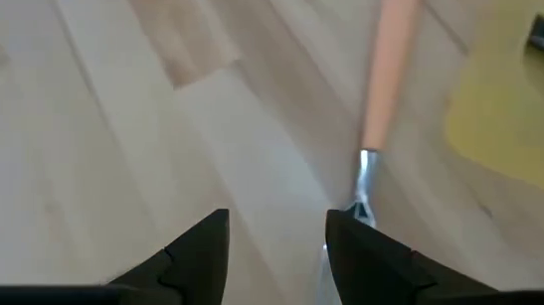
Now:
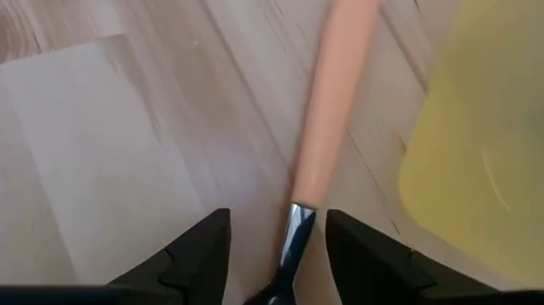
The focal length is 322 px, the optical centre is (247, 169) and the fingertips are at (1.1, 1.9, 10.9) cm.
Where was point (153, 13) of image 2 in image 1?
[255, 41]
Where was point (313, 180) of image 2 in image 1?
[374, 130]
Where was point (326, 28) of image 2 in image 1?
[375, 25]
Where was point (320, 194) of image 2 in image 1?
[381, 141]
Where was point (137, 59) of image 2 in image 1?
[250, 73]
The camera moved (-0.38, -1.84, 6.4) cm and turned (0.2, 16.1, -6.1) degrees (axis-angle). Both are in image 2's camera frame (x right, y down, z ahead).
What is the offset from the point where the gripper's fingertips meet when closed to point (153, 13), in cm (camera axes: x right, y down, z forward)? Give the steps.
In image 1: (255, 41)
Lens distortion: small, but the shift is too small to rely on once the turn is undone
Estimated depth: about 12.4 cm
Right of the camera = (x - centre x) * depth / focal length = (153 - 247) * 12.4 / 322 = -3.6 cm
Down from the camera = (y - centre y) * depth / focal length = (13 - 169) * 12.4 / 322 = -6.0 cm
From the fingertips = (right, down, depth) - fingertips = (-3.6, -6.0, 12.4) - (1.1, 1.9, 10.9) = (-4.7, -7.9, 1.5) cm
Between the fingers? no
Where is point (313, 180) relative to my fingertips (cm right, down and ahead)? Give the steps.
In image 1: (374, 130)
Lens distortion: small
With the camera's turn undone = (374, 130) rotated by (-0.2, -16.1, 6.1) degrees = (281, 142)
Shift in y = 142 - 180 = -38 px
Pixels from centre = 142 - 169 = -27 px
Depth = (focal length * move down - pixels from centre * move ahead) / shift = (322 * (-1.84) - (-27) * 6.4) / (-38) = (-592.48 - (-172.8)) / (-38) = -419.68 / (-38) = 11.0 cm
Right of the camera = (x - centre x) * depth / focal length = (313 - 247) * 11.0 / 322 = 2.3 cm
Down from the camera = (y - centre y) * depth / focal length = (180 - 169) * 11.0 / 322 = 0.4 cm
From the fingertips = (right, down, depth) - fingertips = (2.3, 0.4, 11.0) - (1.1, 1.9, 10.9) = (1.2, -1.5, 0.1) cm
Between the fingers? maybe
